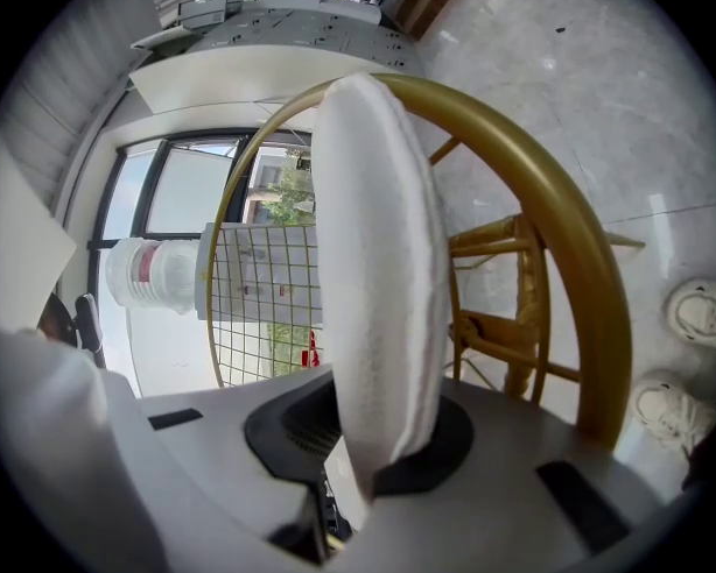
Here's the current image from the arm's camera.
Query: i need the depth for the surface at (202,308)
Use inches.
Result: Its depth is about 16.0in.
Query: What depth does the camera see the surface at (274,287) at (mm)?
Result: The camera is 502mm from the surface at (274,287).
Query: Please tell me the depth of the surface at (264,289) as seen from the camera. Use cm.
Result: Approximately 48.0cm.
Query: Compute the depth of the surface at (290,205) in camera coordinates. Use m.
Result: Estimated at 1.167m.
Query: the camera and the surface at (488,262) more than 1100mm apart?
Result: No
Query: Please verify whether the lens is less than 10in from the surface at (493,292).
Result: No
